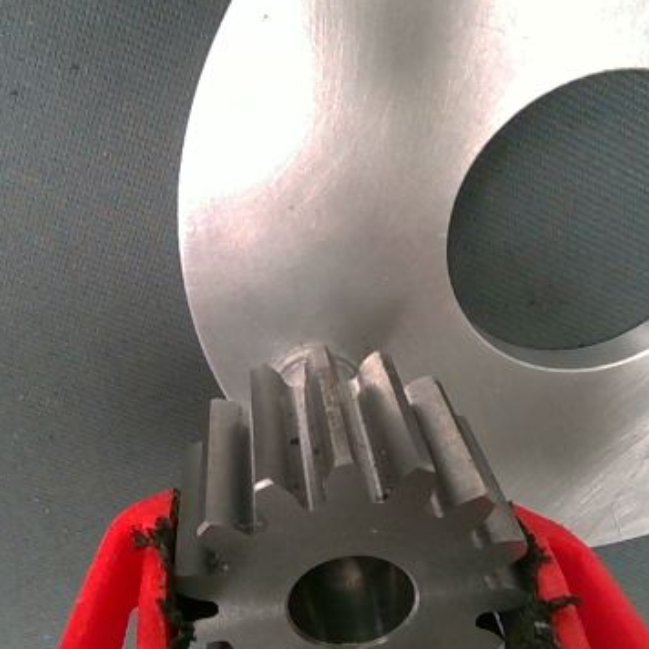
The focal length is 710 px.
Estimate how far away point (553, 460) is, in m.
0.135
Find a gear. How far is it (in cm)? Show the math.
Location: (352, 538)
Edges: (183, 592), (489, 474)
Size in pixels = √((489 − 183)² + (592 − 474)²) = 328 px
True size ≈ 3.6 cm
Depth = focal length × true size ÷ size in pixels = 710 × 3.6 ÷ 328 = 7.8 cm
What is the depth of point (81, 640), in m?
0.070
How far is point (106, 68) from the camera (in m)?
0.105
